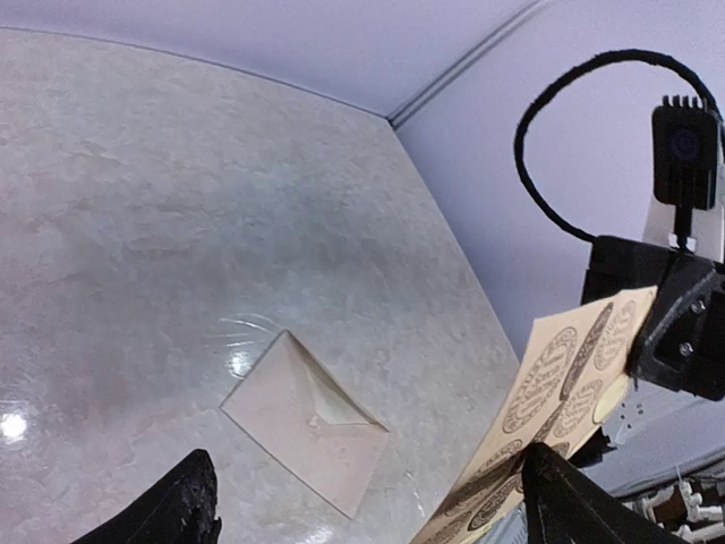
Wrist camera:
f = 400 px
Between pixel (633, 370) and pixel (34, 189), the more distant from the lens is pixel (34, 189).
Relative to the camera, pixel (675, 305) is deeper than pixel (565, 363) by 3.4 centimeters.
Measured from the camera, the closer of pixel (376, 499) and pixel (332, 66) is pixel (376, 499).
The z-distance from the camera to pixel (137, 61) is 41.1 centimeters.
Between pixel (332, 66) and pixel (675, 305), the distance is 71.1 centimeters.
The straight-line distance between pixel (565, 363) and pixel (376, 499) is 33.7 centimeters.
